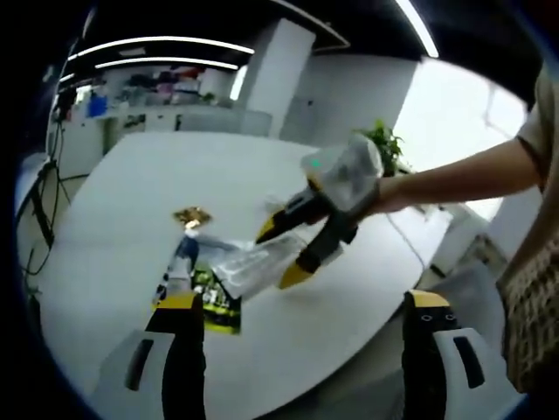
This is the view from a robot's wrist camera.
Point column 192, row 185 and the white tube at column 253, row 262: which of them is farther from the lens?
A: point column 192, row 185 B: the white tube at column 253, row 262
A
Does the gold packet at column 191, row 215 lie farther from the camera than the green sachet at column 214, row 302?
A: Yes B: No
A
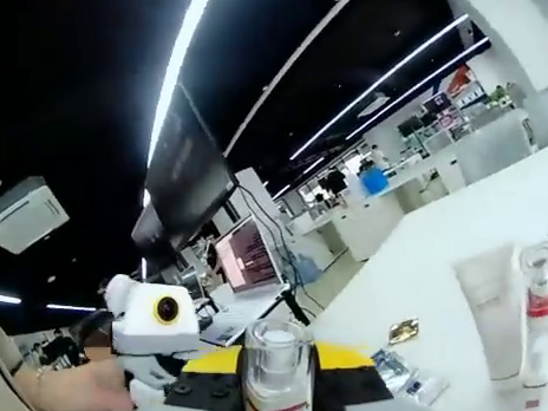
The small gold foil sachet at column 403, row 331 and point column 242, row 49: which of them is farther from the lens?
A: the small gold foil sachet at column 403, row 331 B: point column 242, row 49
B
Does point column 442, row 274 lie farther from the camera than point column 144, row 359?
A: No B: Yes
B
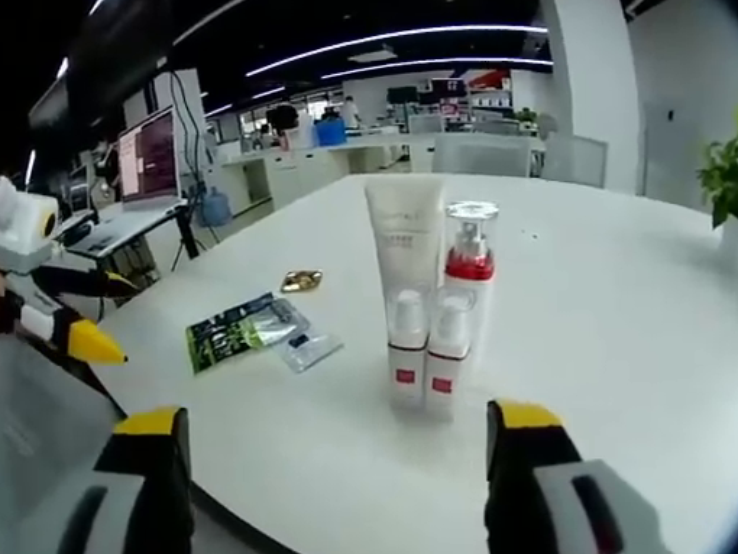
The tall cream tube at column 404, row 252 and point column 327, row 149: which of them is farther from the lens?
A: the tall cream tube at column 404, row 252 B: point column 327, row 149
B
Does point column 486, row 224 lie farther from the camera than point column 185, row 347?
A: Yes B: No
B
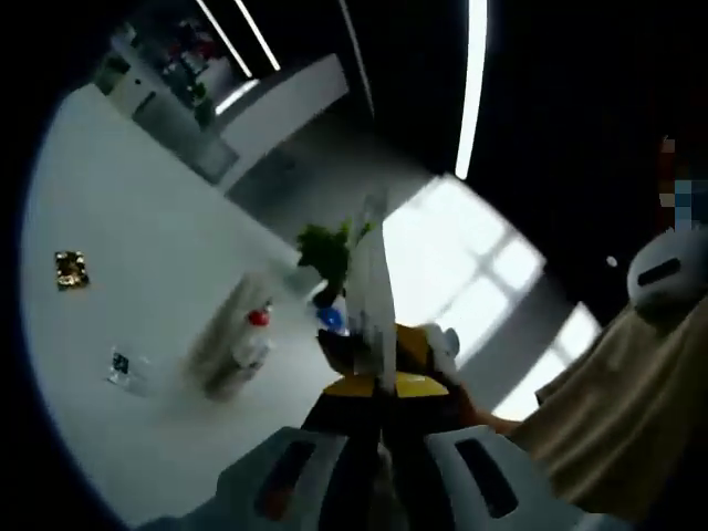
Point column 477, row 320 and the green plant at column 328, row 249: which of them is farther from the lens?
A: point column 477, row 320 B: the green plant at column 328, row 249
A
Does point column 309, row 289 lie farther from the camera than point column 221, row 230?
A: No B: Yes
B
